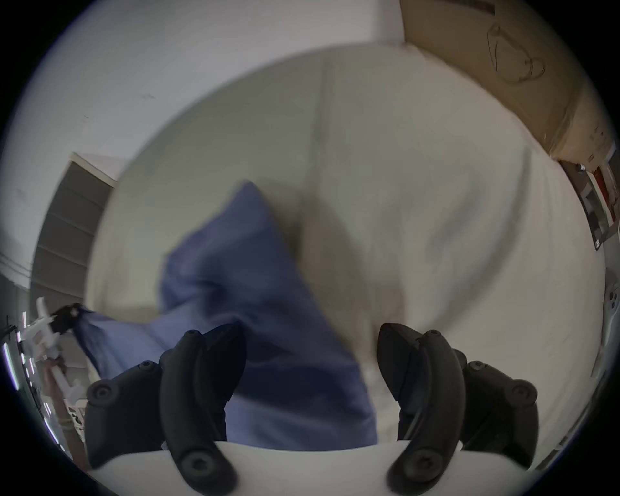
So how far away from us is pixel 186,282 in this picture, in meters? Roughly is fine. Approximately 0.14 m.
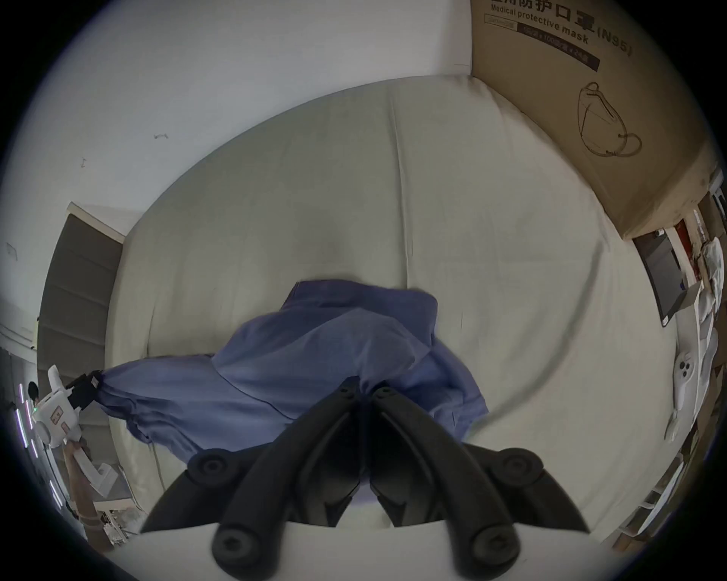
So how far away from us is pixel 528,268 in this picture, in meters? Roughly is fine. Approximately 0.18 m.
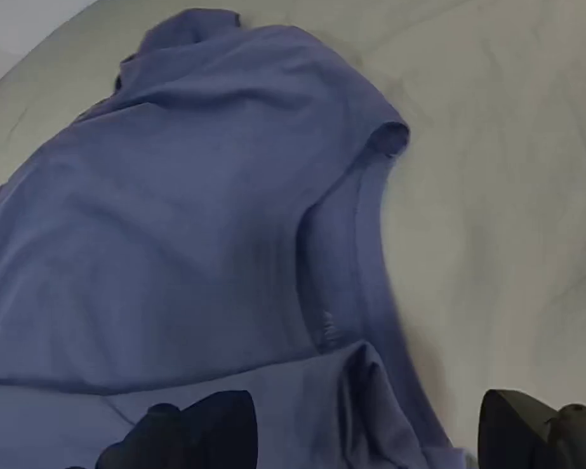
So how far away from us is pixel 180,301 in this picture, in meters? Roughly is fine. Approximately 0.20 m.
